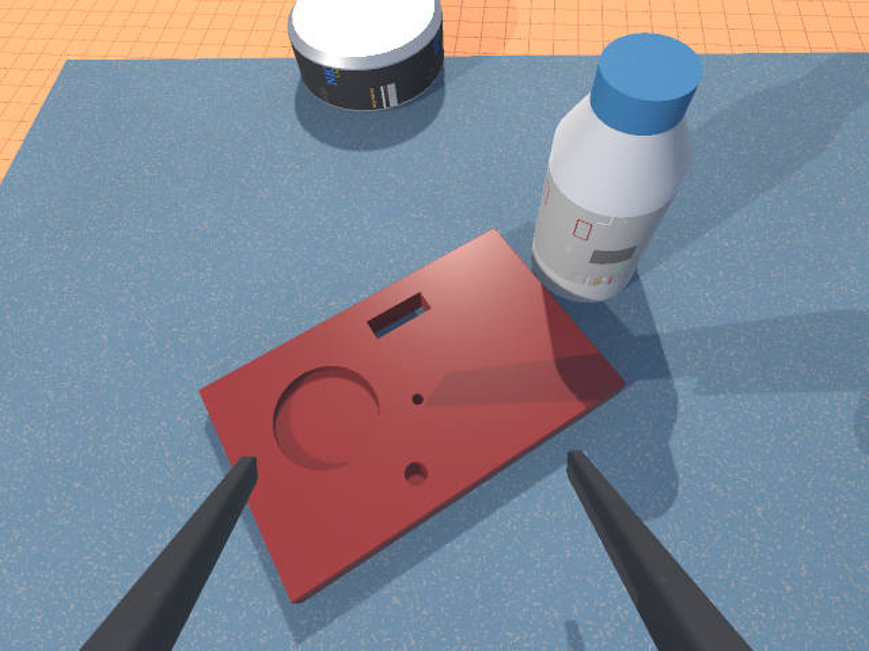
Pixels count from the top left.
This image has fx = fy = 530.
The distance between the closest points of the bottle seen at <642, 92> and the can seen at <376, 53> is 4 inches.
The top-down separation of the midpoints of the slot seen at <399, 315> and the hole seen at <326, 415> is 2 inches.
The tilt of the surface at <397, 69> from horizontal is 89°.
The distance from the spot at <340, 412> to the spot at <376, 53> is 7 inches.
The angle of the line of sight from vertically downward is 27°.
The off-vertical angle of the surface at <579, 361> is 90°.
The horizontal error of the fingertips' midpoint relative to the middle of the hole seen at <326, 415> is 2 inches.
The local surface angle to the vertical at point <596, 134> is 28°.
